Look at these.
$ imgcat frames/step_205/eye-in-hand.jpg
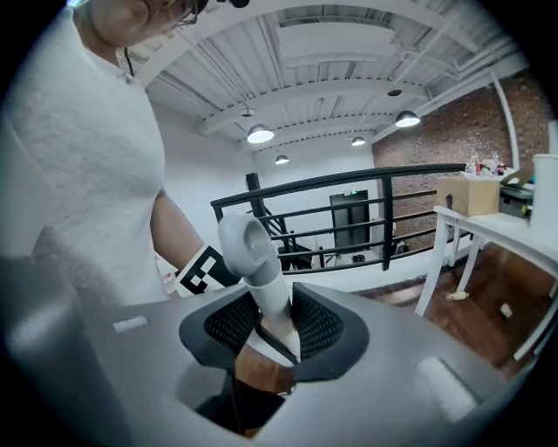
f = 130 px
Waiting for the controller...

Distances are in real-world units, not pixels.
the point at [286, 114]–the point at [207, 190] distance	9.7ft
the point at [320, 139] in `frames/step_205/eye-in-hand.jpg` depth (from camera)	16.8ft
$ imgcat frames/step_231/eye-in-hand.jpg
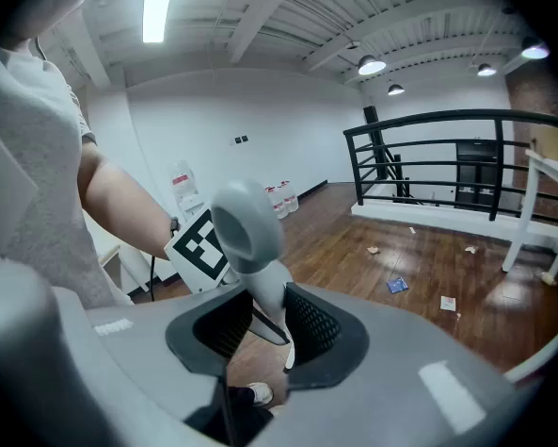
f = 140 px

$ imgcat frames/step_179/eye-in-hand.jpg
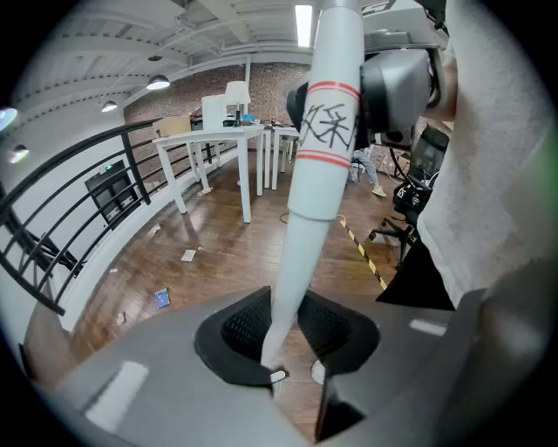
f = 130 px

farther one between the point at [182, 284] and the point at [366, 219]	the point at [366, 219]
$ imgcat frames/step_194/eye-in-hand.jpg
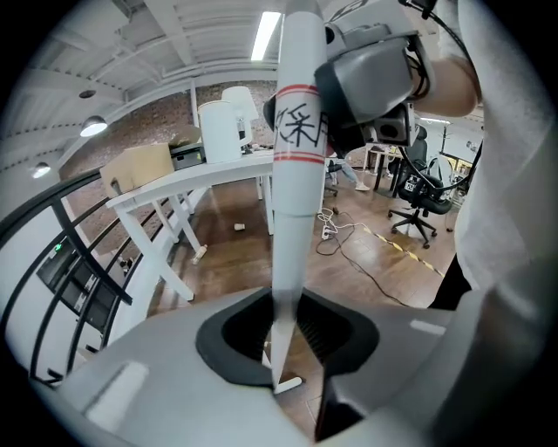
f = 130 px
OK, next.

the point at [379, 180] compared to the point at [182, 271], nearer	the point at [182, 271]
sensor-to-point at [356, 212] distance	5.1ft
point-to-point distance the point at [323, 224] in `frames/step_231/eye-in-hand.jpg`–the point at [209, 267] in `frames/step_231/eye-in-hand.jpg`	5.7ft
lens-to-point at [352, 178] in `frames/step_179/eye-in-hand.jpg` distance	7.3ft
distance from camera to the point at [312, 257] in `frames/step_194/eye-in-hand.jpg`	3.3ft
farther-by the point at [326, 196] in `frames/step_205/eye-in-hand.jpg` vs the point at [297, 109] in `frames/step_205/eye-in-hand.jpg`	9.1ft
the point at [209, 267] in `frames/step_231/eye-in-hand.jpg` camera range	0.4ft
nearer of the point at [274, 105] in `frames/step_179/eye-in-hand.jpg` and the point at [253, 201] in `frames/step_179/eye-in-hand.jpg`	the point at [253, 201] in `frames/step_179/eye-in-hand.jpg`
